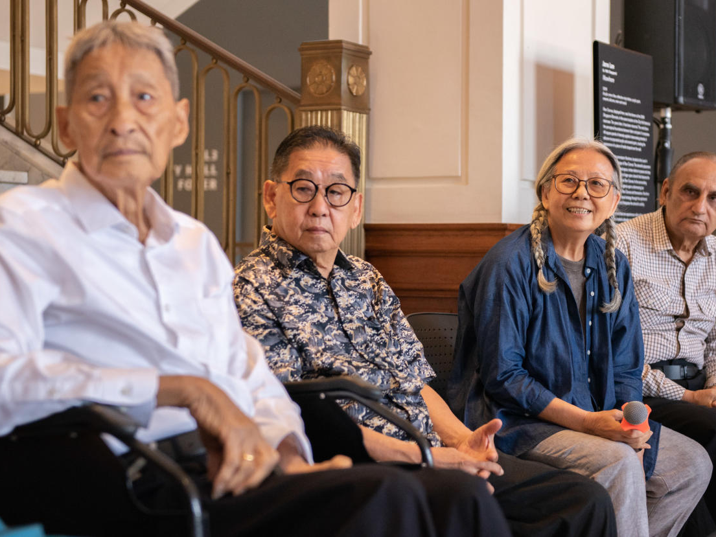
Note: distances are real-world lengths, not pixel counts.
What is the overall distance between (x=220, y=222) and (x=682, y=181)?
637 cm

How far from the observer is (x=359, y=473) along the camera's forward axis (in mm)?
1380

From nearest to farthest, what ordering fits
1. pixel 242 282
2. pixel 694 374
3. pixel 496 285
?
pixel 242 282, pixel 496 285, pixel 694 374

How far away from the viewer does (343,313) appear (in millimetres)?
2094

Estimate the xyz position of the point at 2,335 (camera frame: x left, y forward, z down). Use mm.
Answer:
(522, 1274, 99)

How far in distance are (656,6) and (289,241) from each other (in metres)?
3.35

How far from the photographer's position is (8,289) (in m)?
1.31

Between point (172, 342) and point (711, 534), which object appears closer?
point (172, 342)

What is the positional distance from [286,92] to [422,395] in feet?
6.43

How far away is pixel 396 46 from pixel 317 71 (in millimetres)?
403

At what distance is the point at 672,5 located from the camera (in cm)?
463

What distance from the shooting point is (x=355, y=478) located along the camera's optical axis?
1.37 metres

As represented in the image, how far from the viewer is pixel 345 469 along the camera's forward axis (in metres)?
1.40

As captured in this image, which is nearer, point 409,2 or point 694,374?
point 694,374

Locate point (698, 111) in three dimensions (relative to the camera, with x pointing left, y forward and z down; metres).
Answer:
(-1.97, 5.03, -0.91)

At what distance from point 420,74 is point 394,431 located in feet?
7.11

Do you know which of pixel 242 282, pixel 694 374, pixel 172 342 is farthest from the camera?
pixel 694 374

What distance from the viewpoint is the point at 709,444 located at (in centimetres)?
266

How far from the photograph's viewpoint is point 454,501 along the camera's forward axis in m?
1.43

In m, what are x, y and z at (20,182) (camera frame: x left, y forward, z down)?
(1.56, 4.00, -0.39)

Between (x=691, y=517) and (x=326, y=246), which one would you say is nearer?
(x=326, y=246)

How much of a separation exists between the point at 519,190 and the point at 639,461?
1.73 metres

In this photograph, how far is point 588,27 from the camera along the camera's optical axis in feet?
13.7
